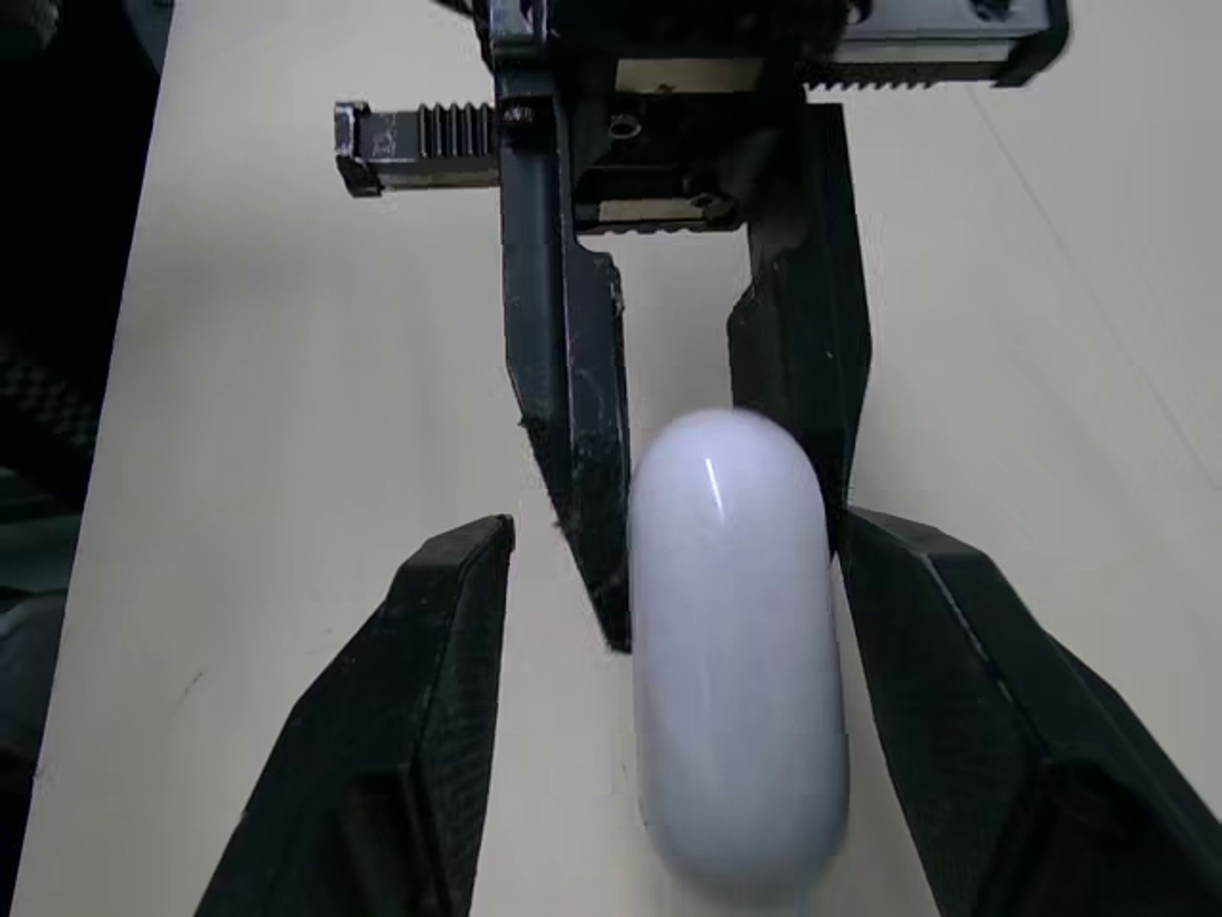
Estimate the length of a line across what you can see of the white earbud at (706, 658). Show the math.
Actual size ~ 2.3 cm
Opposite edges: (633, 664), (837, 650)
Apparent size = sqrt((837 - 633)**2 + (664 - 650)**2) = 204 px
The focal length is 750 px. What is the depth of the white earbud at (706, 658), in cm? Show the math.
Distance from the camera = focal length * actual size / apparent size = 750 * 2.3 / 204 = 8.5 cm
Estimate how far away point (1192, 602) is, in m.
0.220
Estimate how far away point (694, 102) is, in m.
0.110
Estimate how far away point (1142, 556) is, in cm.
22.6
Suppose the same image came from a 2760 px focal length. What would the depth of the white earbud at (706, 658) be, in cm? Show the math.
Distance from the camera = focal length * actual size / apparent size = 2760 * 2.3 / 204 = 31.1 cm
